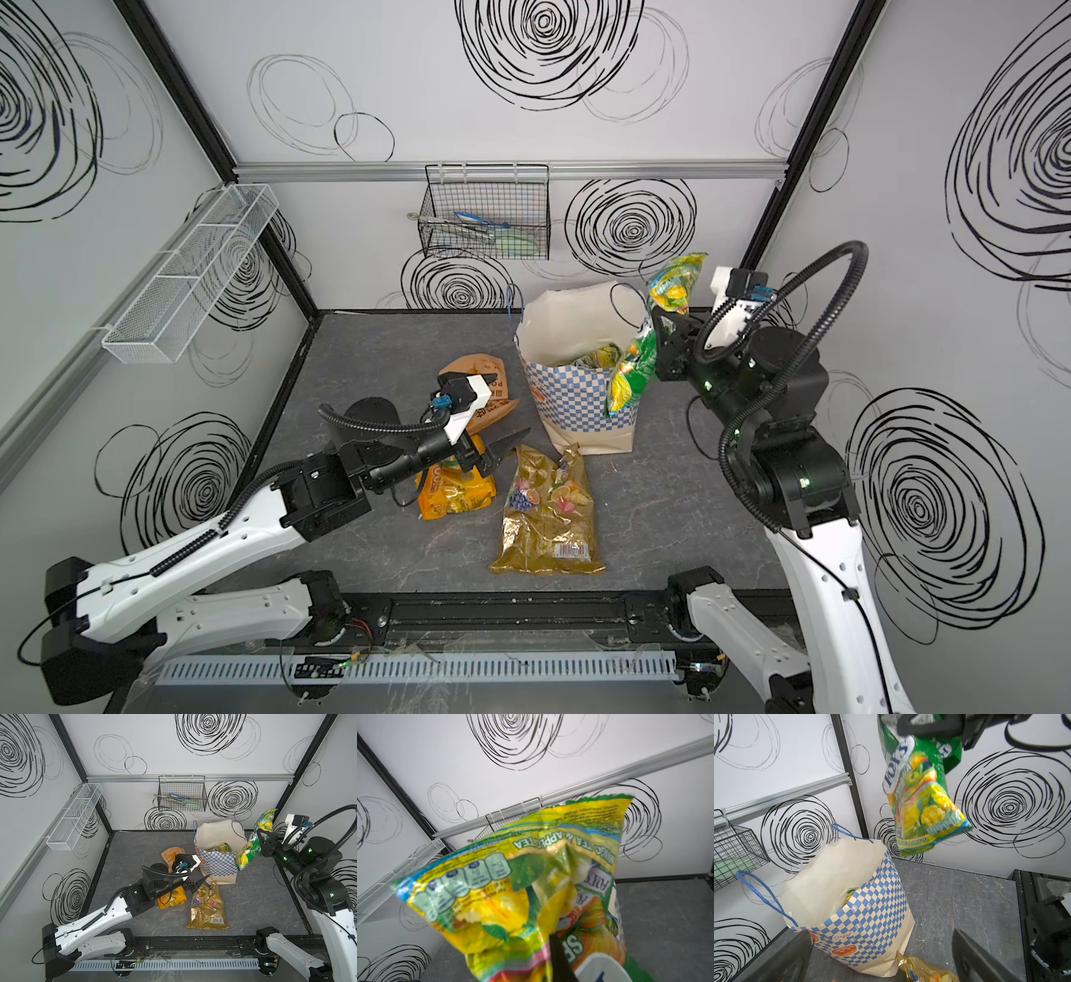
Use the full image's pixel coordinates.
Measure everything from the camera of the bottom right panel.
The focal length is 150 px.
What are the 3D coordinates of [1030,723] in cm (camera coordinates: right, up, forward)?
(36.2, 30.8, 42.6)

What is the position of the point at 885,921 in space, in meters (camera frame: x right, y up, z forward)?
(-0.016, -0.152, 0.327)

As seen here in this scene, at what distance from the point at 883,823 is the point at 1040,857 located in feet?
2.133

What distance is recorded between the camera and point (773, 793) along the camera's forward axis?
0.497 meters

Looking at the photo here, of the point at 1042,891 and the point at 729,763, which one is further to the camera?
the point at 1042,891

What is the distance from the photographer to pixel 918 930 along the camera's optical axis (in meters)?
0.472

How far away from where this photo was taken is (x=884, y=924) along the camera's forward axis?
0.325 meters

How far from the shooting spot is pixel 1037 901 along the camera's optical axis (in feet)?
1.630

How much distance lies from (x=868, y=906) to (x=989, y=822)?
536 mm

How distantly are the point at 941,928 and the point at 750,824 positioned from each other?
684 mm

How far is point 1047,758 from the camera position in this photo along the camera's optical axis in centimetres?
44.2

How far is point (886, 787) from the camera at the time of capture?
0.249 meters

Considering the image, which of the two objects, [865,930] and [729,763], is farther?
[729,763]

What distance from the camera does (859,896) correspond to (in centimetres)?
28.0

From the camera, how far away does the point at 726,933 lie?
433 mm

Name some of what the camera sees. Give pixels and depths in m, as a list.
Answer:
- candy bag (922, 802): 0.181 m

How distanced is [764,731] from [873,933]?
25.77 inches

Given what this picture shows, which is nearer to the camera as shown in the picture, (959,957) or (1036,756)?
(959,957)
